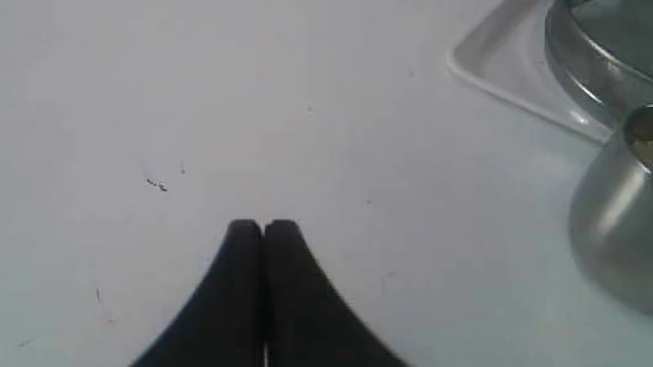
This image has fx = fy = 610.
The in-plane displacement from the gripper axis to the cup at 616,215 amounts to 0.159 m right and 0.072 m down.
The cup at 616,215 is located 0.223 m from the end effector's fingertips.
